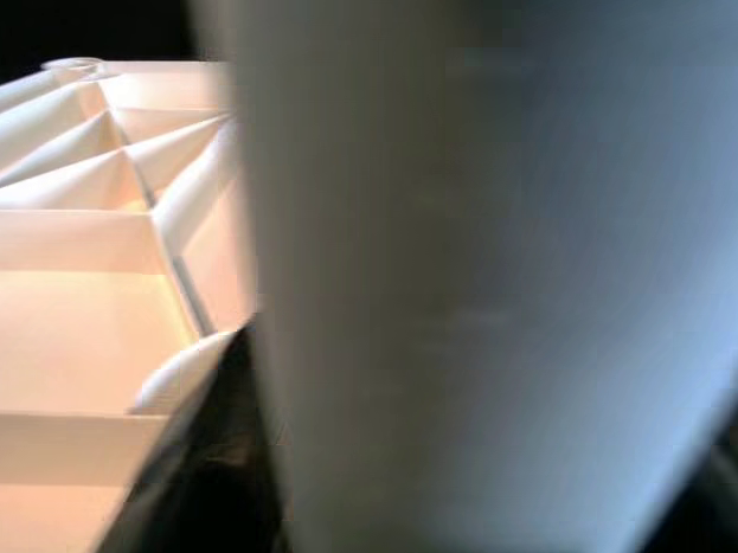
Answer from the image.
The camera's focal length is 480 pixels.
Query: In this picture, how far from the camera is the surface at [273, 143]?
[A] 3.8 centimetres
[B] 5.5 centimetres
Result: A
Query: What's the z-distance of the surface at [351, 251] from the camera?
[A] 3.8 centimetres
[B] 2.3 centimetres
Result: A
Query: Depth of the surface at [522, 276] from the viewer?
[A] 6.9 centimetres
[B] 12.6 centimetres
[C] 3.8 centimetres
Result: C
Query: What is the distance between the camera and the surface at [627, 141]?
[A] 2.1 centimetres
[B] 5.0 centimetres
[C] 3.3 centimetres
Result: C
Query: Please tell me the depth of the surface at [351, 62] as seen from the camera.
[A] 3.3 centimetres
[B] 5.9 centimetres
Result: A
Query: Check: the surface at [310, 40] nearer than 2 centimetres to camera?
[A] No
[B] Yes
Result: A
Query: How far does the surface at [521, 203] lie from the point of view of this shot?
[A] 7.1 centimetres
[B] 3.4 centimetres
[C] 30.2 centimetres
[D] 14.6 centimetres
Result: B
